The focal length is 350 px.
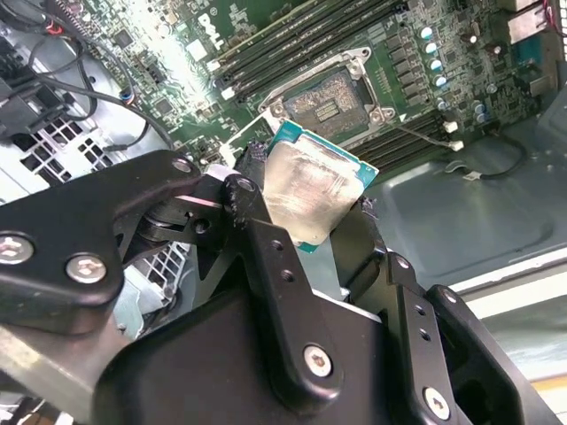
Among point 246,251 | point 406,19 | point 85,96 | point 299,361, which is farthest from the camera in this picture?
point 85,96

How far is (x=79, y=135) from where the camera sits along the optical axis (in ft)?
1.042

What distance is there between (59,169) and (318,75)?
0.735 feet

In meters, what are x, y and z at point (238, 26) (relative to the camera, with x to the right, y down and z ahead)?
(-0.033, -0.141, 0.267)

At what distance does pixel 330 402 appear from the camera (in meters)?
0.059

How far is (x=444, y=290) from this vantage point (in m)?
0.113

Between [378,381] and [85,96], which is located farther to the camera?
[85,96]

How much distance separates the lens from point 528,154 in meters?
0.273

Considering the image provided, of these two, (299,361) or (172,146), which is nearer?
(299,361)

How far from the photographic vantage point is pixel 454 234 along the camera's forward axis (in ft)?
0.851

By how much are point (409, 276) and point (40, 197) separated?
10.3 cm

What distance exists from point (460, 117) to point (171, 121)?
0.254 m

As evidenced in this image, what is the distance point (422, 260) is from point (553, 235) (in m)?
0.080

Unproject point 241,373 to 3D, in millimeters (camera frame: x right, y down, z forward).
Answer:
(-7, 28, 61)

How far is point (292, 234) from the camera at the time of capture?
0.517 ft

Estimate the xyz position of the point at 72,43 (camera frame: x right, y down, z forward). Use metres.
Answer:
(-0.169, -0.135, 0.280)

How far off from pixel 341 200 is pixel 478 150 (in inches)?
8.82

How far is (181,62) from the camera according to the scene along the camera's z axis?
0.927ft

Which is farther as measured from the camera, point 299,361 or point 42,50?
point 42,50

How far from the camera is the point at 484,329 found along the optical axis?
10.2 cm

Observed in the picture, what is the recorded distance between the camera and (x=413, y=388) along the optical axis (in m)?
0.068

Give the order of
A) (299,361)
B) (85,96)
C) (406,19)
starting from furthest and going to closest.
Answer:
(85,96)
(406,19)
(299,361)

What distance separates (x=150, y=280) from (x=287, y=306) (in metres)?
0.288
